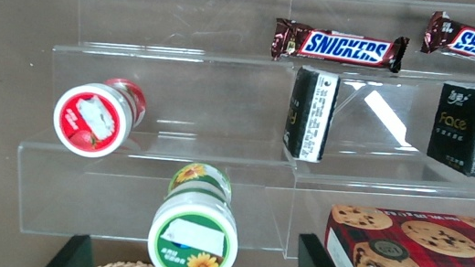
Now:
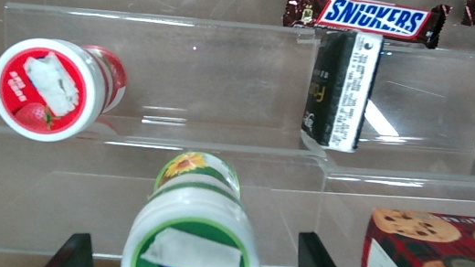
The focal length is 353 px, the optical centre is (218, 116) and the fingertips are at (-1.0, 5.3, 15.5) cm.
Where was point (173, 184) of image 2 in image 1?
[181, 188]
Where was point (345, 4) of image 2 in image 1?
[322, 38]
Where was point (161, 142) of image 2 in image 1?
[173, 155]
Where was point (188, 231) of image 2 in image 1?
[190, 221]
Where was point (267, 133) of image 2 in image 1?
[255, 145]
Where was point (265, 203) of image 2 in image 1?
[252, 200]
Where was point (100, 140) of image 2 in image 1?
[128, 154]
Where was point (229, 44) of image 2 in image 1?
[225, 76]
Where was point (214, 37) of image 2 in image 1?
[213, 70]
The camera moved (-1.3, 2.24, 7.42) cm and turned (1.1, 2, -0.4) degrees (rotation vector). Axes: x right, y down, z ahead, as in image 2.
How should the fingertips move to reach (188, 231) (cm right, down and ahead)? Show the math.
Same point in image 1: (190, 221)
Lens distortion: small
Corrected for the turn = (190, 221) rotated by (-1.1, -2, 0.4) degrees = (177, 229)
Disparity in x = 177 - 188 = -11 px
Pixels from centre = 177 - 218 = -41 px
Depth = (focal length * move right - pixels from centre * move ahead) / disparity = (353 * (-1.3) - (-41) * 7.42) / (-11) = (-458.9 - (-304.22)) / (-11) = -154.68 / (-11) = 14.1 cm
Right of the camera = (x - centre x) * depth / focal length = (188 - 218) * 14.1 / 353 = -1.2 cm
Down from the camera = (y - centre y) * depth / focal length = (231 - 116) * 14.1 / 353 = 4.6 cm
From the fingertips = (right, down, depth) - fingertips = (-1.2, 4.6, 14.1) - (-1.0, 5.3, 15.5) = (-0.2, -0.7, -1.4) cm
Is that point where the fingertips would close? yes
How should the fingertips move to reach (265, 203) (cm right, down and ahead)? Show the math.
Same point in image 1: (252, 200)
Lens distortion: small
Corrected for the turn = (252, 200) rotated by (-1.1, -2, 0.4) degrees = (239, 207)
Disparity in x = 239 - 265 = -26 px
Pixels from centre = 239 - 218 = 21 px
Depth = (focal length * move right - pixels from centre * move ahead) / disparity = (353 * (-1.3) - 21 * 7.42) / (-26) = (-458.9 - 155.82) / (-26) = -614.72 / (-26) = 23.6 cm
Right of the camera = (x - centre x) * depth / focal length = (265 - 218) * 23.6 / 353 = 3.1 cm
Down from the camera = (y - centre y) * depth / focal length = (203 - 116) * 23.6 / 353 = 5.8 cm
From the fingertips = (right, down, depth) - fingertips = (3.1, 5.8, 23.6) - (-1.0, 5.3, 15.5) = (4.1, 0.5, 8.1) cm
Is that point where the fingertips would close? no
